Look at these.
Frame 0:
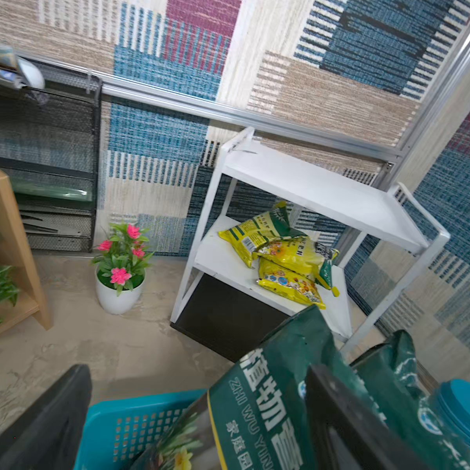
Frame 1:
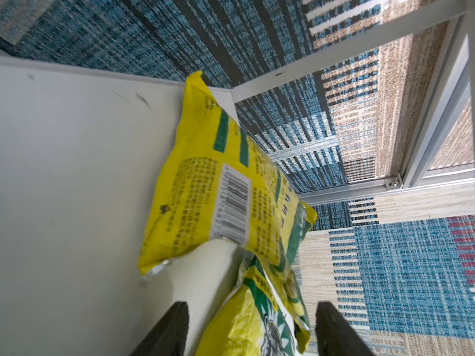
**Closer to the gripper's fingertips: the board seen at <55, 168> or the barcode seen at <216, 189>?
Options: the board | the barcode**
the barcode

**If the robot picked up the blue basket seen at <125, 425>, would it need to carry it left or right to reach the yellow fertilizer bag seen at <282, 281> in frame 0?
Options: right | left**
right

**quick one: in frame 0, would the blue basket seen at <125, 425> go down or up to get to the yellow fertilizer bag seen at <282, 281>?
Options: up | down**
up

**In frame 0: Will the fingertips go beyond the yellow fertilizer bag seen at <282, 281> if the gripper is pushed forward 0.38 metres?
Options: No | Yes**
Yes

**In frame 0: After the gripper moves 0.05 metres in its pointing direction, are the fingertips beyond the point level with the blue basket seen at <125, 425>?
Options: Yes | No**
No

